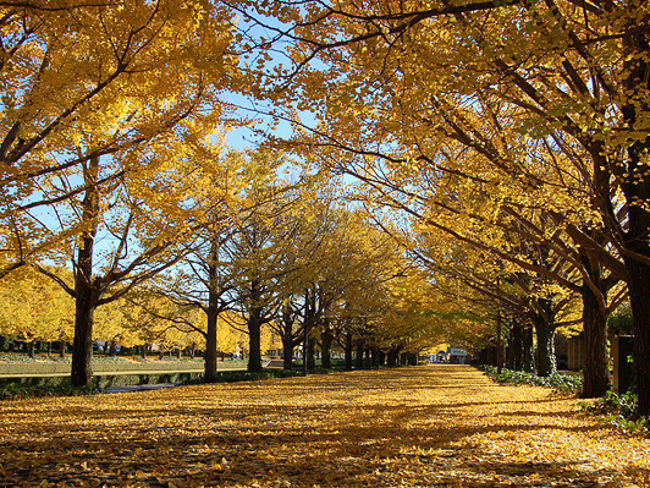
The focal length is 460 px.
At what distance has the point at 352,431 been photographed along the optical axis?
19.8ft

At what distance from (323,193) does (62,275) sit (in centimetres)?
2459

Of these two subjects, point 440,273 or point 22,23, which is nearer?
point 22,23

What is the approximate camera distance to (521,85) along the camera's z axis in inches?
234

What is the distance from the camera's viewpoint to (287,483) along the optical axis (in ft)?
11.8

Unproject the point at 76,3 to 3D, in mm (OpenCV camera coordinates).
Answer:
(-3012, -2915, 5496)

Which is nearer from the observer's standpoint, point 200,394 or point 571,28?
point 571,28

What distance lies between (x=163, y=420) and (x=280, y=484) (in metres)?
3.60

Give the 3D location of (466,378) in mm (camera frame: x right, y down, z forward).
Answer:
(6906, 6585, 22740)

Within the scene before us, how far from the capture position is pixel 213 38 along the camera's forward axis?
19.4 feet

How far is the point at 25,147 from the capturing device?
24.2ft

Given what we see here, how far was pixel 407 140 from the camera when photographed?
23.1ft

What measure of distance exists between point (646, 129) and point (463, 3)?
195 centimetres

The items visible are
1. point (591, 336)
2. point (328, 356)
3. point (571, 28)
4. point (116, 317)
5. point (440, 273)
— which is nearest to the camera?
point (571, 28)

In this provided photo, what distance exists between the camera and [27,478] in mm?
3550

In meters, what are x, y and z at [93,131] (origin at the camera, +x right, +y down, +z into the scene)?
(-3.78, -1.83, 7.41)

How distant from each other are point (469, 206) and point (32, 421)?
8369 mm

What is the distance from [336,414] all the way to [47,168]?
6.01 meters

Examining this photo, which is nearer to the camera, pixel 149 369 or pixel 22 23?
pixel 22 23

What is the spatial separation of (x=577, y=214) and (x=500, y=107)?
2.38 meters

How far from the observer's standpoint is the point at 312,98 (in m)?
5.22

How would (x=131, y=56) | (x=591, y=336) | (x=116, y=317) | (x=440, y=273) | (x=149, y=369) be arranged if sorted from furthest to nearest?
(x=116, y=317) → (x=149, y=369) → (x=440, y=273) → (x=591, y=336) → (x=131, y=56)

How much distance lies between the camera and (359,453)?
472cm
